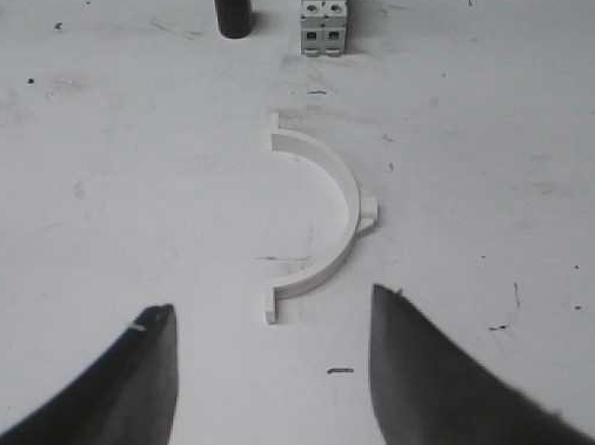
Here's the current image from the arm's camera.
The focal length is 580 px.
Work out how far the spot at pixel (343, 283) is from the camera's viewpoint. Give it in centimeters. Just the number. 37.4
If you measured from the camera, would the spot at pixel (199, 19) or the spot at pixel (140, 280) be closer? spot at pixel (140, 280)
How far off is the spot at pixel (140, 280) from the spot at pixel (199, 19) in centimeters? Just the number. 24.4
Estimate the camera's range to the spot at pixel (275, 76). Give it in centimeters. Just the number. 45.9
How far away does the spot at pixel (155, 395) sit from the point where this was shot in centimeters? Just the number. 9.5
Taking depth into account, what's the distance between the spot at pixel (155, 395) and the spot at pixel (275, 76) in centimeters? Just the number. 39.2
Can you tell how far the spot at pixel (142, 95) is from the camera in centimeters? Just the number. 45.1
